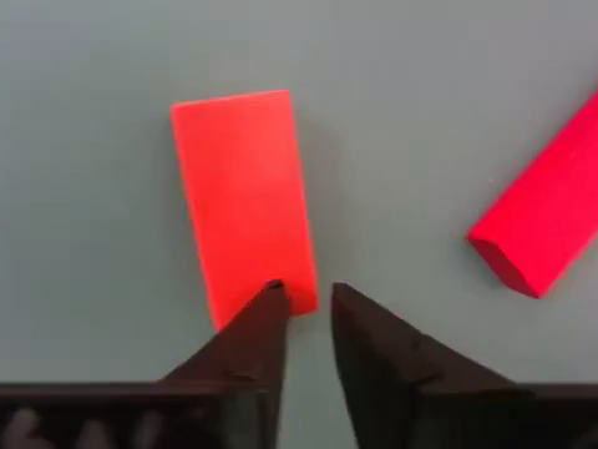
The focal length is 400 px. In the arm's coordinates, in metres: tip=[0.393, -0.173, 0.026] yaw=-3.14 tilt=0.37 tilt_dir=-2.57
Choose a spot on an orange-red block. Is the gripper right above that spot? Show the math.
Orange-red block: at (246, 201)
Going straight down, the gripper lands at: (306, 296)
Error right in the image ~ -0.015 m
Error up in the image ~ 0.026 m
Image right, in the arm's axes = (cos(yaw), sin(yaw)) = (cos(-3.14), sin(-3.14)) = (-1.000, -0.002)
Image up, in the arm's axes = (-sin(yaw), cos(yaw)) = (0.002, -1.000)
Move = error right * image right + error up * image up = -0.015 * (-1.000, -0.002) + 0.026 * (0.002, -1.000) = (0.015, -0.026) m
New position = tip + move = (0.393, -0.173) + (0.015, -0.026) = (0.408, -0.199) m
Length of the move = sqrt(0.015**2 + (-0.026)**2) = 0.030 m
Lined up (within 0.02 m)? 0.030 >= 0.02, so no
